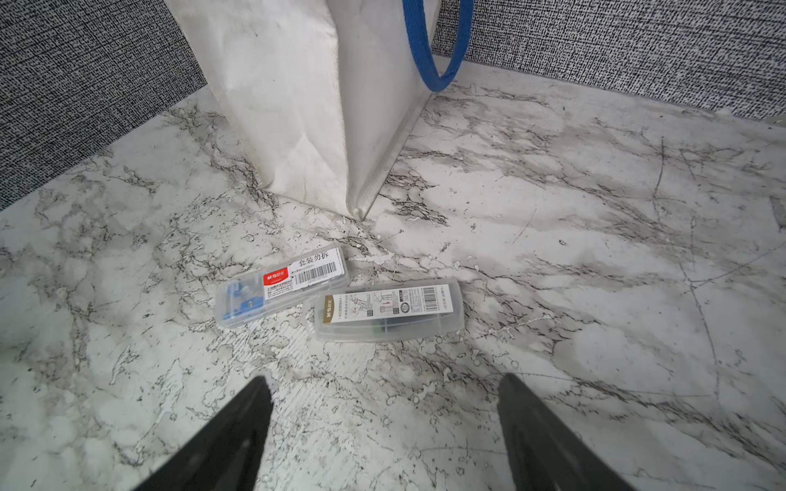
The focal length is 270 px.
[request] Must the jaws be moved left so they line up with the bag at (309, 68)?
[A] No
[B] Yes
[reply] [B]
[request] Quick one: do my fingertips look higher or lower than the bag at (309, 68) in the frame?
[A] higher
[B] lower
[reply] [B]
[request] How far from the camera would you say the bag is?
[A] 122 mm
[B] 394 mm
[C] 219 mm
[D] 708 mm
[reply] [C]
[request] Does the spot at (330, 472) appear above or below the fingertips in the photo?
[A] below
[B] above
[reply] [A]
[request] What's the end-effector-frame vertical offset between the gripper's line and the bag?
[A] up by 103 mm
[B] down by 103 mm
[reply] [A]
